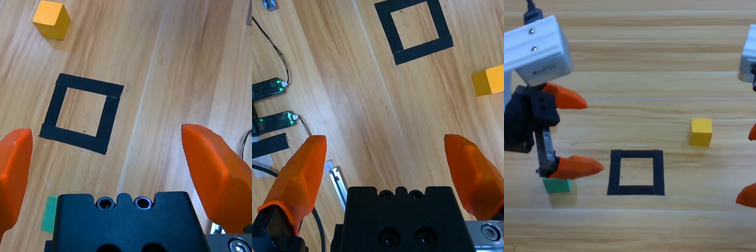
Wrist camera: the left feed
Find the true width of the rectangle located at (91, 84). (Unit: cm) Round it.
Roughly 10 cm.
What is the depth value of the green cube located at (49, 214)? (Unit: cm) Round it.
30 cm, roughly.
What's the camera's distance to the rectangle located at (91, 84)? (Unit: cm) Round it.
The camera is 37 cm from the rectangle located at (91, 84).
